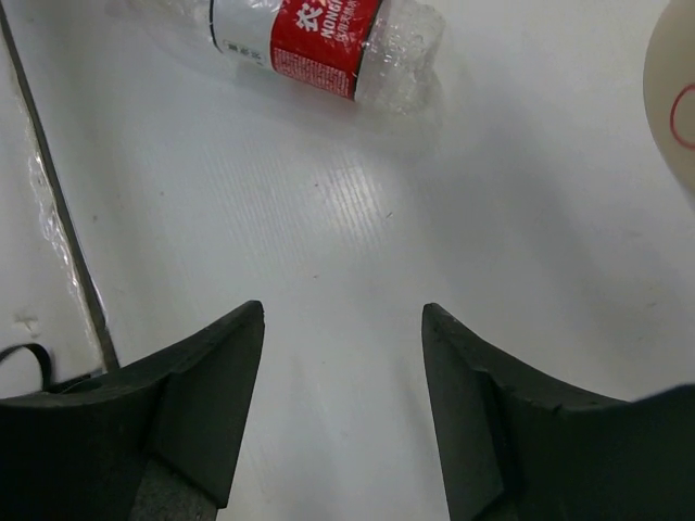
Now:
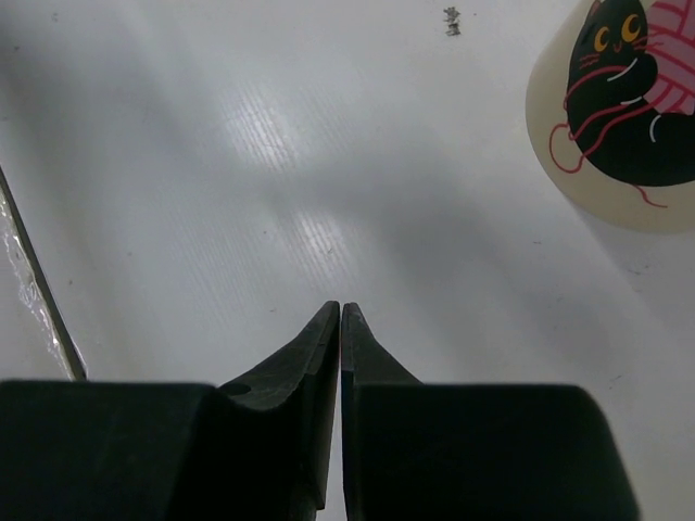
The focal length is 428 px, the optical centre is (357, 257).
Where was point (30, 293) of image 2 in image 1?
[51, 225]
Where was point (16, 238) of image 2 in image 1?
[39, 161]
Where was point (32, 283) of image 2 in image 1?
[53, 214]
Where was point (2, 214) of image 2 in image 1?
[25, 132]
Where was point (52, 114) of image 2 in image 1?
[85, 21]
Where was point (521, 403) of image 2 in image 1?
on the gripper
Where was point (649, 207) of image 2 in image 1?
out of view
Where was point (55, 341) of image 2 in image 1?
[75, 282]
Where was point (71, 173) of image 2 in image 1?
[102, 93]
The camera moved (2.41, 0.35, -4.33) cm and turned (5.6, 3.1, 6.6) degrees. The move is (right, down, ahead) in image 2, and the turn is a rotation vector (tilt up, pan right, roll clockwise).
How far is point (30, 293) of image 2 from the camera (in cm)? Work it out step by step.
Same point in image 1: (51, 225)
Lens distortion: small
With the camera's turn undone = (51, 225) rotated by (-5.6, -3.1, -6.6) degrees = (15, 305)
Disparity in x = 15 - 30 = -15 px
Pixels from centre = 15 - 357 = -342 px
Depth = (focal length · move right - pixels from centre · move ahead) / disparity = (428 · 2.41 - (-342) · (-4.33)) / (-15) = (1031.48 - 1480.86) / (-15) = -449.38 / (-15) = 30.0 cm
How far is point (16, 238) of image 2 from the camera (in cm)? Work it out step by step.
Same point in image 1: (39, 161)
Lens distortion: small
With the camera's turn undone = (39, 161) rotated by (-5.6, -3.1, -6.6) degrees = (-1, 240)
Disparity in x = -1 - 16 = -17 px
Pixels from centre = -1 - 357 = -358 px
Depth = (focal length · move right - pixels from centre · move ahead) / disparity = (428 · 2.41 - (-358) · (-4.33)) / (-17) = (1031.48 - 1550.14) / (-17) = -518.66 / (-17) = 30.5 cm
